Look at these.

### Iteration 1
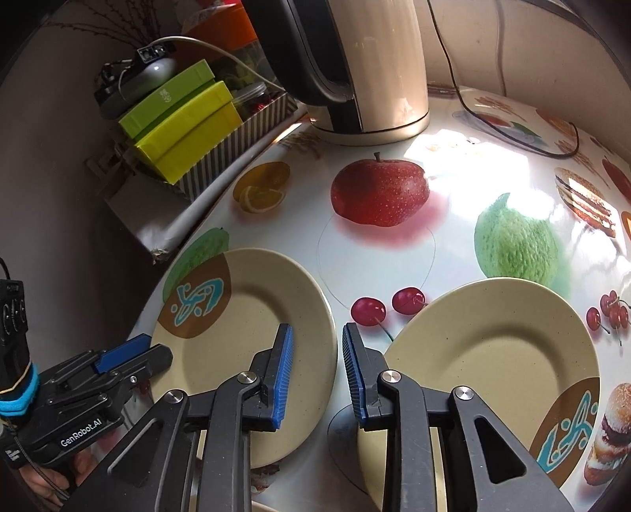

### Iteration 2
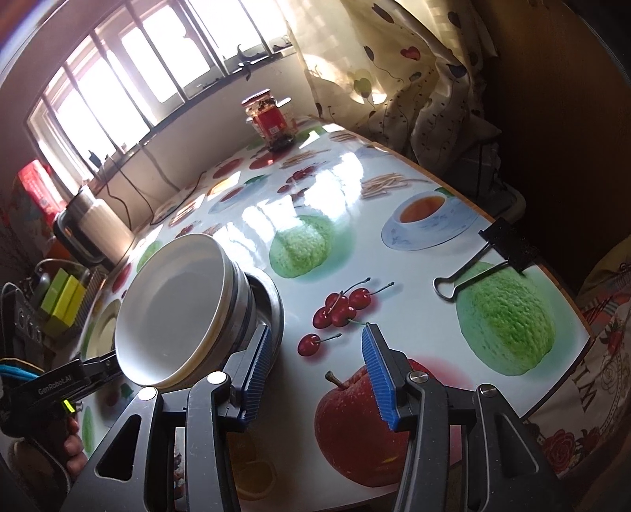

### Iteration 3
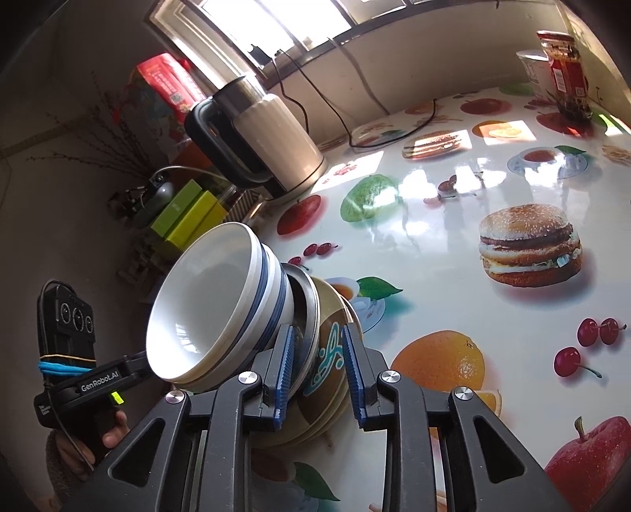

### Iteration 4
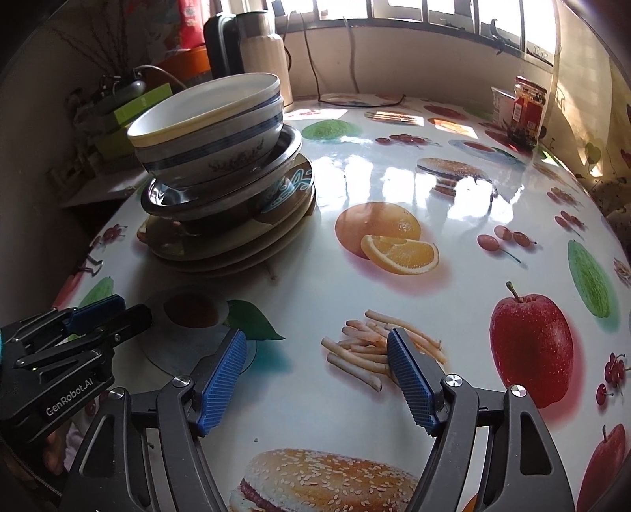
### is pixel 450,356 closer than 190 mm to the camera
yes

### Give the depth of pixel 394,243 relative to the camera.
Estimated at 165 mm.

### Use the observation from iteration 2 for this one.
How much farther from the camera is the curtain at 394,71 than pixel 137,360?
287 mm more distance.

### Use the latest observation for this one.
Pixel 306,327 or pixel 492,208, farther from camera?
Pixel 492,208 is deeper.

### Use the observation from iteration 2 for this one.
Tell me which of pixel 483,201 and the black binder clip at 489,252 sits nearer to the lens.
The black binder clip at 489,252 is nearer.

